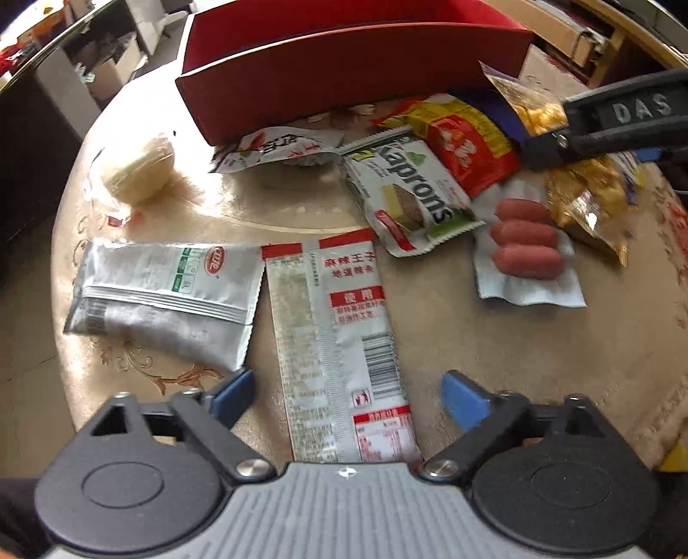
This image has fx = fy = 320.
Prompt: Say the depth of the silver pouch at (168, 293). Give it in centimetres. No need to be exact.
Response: Roughly 16 cm.

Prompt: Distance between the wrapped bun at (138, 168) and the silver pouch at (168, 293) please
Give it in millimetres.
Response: Approximately 87 mm.

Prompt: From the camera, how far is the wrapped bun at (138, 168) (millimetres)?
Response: Roughly 159 mm from the viewpoint.

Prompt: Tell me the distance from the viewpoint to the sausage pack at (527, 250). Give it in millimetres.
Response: Somewhere near 156 mm.

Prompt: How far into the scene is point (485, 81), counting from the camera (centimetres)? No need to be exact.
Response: Around 21 cm.

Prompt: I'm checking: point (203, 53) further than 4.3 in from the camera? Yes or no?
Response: Yes.

